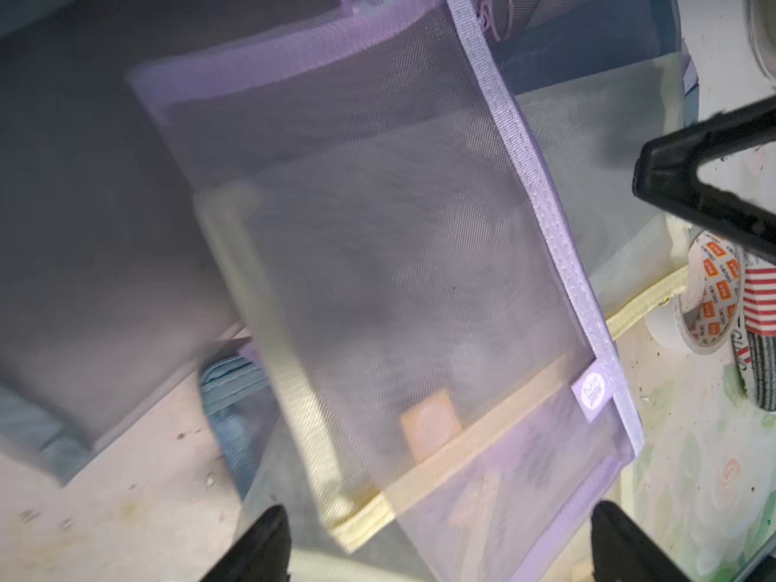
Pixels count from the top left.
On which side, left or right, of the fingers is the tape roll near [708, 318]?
right
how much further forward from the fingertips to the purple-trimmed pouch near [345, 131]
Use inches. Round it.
around 3 inches
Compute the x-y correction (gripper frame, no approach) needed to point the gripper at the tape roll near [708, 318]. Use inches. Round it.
right by 8 inches, down by 3 inches
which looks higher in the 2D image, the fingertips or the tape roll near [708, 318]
the tape roll near [708, 318]
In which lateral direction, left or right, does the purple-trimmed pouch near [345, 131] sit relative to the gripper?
left
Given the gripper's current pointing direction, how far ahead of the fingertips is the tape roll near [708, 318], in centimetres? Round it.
around 20 centimetres
